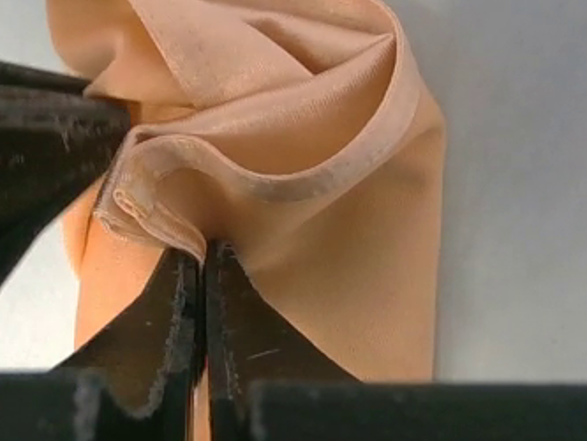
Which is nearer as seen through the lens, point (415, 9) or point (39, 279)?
point (415, 9)

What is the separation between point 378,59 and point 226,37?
30mm

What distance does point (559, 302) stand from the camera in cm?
14.6

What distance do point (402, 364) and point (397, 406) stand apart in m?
0.124

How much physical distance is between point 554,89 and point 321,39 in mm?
45

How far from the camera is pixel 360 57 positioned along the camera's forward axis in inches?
5.37

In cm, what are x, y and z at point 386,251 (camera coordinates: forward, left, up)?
(14.9, -1.9, -0.6)

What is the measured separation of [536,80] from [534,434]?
111mm

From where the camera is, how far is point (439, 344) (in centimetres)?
15.9

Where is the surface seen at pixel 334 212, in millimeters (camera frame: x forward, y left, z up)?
(145, -8, 2)

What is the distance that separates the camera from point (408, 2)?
13.9 centimetres

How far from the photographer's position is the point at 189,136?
0.131m

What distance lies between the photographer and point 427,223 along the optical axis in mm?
147

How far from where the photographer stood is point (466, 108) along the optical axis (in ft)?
0.463

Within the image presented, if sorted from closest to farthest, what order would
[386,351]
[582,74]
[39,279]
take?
[582,74]
[386,351]
[39,279]

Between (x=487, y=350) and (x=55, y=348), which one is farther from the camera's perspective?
(x=55, y=348)

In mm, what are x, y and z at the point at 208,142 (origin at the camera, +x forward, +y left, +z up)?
(133, 17, 16)

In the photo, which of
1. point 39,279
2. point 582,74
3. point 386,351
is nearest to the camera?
point 582,74

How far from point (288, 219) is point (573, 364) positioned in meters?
0.065

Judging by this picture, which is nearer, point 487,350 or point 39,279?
point 487,350

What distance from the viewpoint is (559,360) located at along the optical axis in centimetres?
15.0

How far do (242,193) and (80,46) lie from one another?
2.14 inches

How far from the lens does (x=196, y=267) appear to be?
0.123 meters
